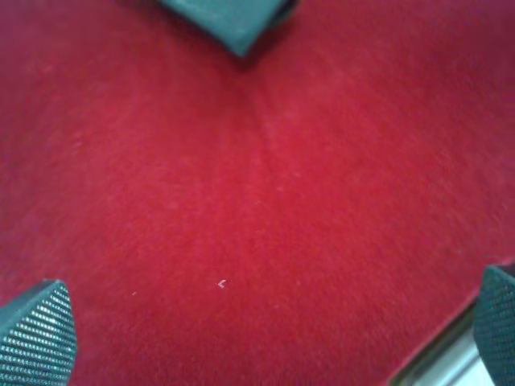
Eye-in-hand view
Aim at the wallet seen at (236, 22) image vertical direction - Up.
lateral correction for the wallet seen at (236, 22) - Left.
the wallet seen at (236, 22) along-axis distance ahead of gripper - 309 mm.
